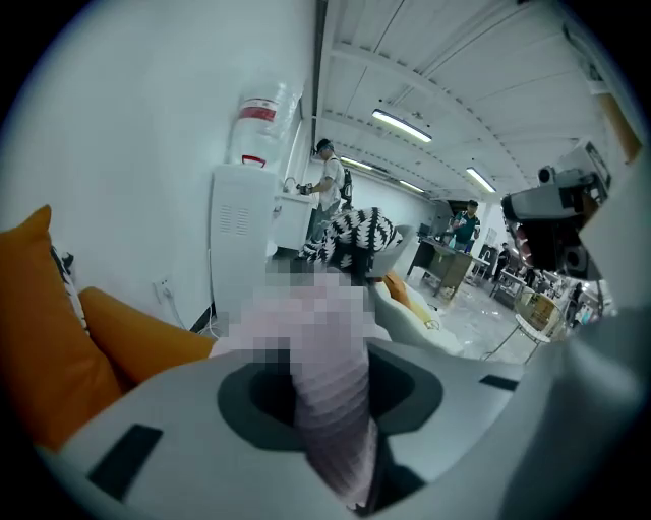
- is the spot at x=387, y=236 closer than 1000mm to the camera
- Yes.
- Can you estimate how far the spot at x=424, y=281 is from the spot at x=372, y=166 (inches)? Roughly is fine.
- About 166in.
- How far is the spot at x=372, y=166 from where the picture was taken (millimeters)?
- About 4655mm.
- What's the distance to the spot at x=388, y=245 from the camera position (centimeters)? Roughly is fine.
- About 66cm.
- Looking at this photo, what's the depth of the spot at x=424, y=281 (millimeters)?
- About 2630mm.
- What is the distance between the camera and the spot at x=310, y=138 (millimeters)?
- About 3679mm.
